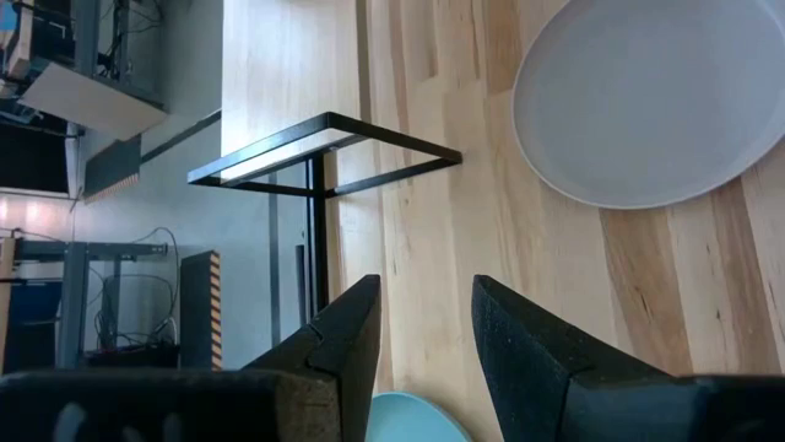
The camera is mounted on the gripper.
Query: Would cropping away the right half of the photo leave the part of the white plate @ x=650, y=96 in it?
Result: No.
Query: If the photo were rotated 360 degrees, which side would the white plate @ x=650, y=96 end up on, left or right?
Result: Right.
